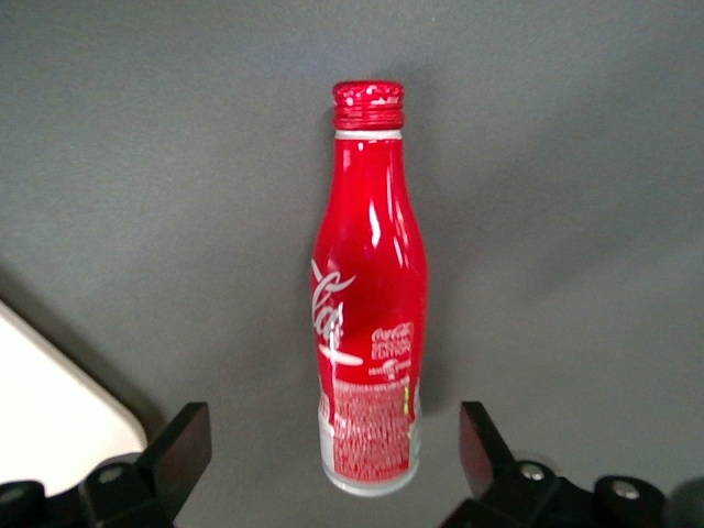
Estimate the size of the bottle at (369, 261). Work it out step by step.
True size ≈ 17.5 cm
Opposite edges: (369, 80), (369, 495)
Size in pixels = 495 - 80 = 415 px
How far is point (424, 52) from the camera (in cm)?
18.2
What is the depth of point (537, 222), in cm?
20.9
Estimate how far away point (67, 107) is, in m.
0.182
